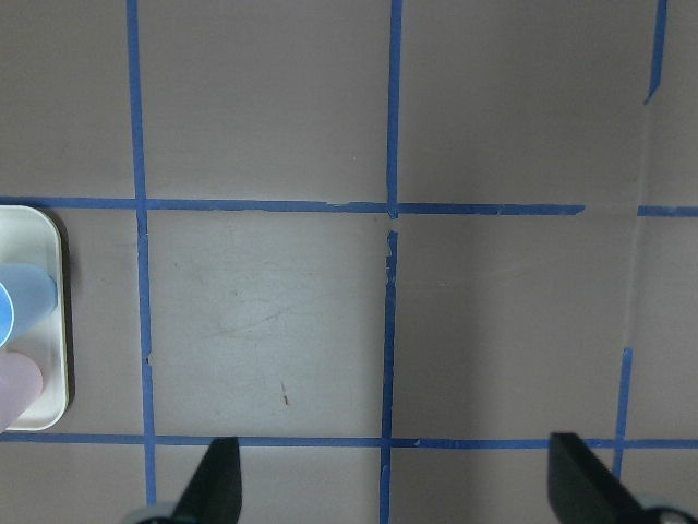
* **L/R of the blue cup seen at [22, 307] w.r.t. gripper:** left
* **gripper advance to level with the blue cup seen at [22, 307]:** 26.8 centimetres
